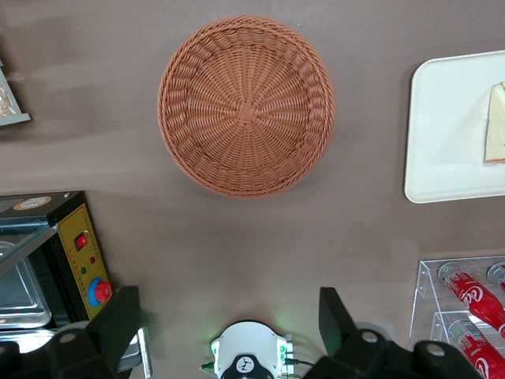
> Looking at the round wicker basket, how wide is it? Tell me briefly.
Just about 28.7 centimetres.
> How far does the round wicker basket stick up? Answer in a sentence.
It stands 6.0 centimetres high.
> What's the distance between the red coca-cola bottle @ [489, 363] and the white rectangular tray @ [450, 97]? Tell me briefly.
About 46.6 centimetres.
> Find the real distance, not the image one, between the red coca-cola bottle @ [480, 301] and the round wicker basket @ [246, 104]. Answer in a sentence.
They're about 55.9 centimetres apart.
